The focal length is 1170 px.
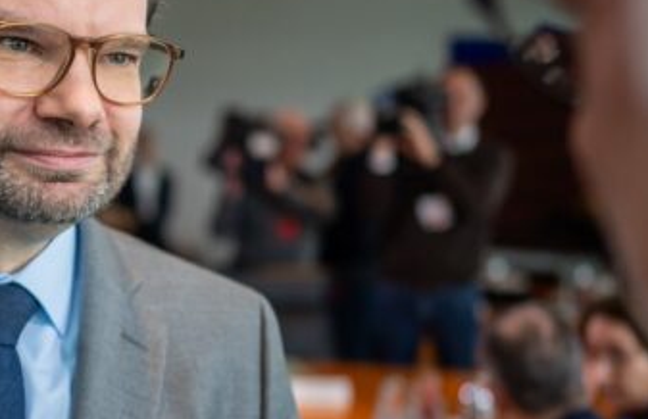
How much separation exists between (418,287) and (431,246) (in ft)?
0.61

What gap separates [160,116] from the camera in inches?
452

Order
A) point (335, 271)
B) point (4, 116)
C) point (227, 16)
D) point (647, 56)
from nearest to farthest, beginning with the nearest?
point (647, 56) → point (4, 116) → point (335, 271) → point (227, 16)

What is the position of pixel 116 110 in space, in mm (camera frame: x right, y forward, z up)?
(-197, 1098, 94)

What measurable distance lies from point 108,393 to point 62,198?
0.63 feet

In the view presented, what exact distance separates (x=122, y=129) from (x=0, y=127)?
0.39 feet

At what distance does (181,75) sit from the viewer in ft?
37.8

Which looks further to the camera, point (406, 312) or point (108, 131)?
point (406, 312)

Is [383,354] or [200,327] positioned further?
[383,354]

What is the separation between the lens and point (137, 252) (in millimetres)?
1256

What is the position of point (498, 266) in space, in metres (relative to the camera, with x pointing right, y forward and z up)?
(1.50, 10.23, -0.49)

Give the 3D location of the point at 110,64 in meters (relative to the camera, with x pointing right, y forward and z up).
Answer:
(-0.20, 1.10, 0.14)

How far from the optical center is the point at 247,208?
706 centimetres

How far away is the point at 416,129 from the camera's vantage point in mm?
5278

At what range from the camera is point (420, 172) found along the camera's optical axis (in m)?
5.25

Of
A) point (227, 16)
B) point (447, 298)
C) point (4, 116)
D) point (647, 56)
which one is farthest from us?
point (227, 16)

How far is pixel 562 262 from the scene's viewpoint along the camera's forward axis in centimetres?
1107

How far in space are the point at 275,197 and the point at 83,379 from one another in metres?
5.77

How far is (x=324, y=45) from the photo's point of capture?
11543 millimetres

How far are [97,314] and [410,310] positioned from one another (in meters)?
4.08

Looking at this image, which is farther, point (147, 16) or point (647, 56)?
point (147, 16)

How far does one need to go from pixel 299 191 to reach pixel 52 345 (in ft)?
19.5

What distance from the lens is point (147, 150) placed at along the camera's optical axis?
8236 millimetres
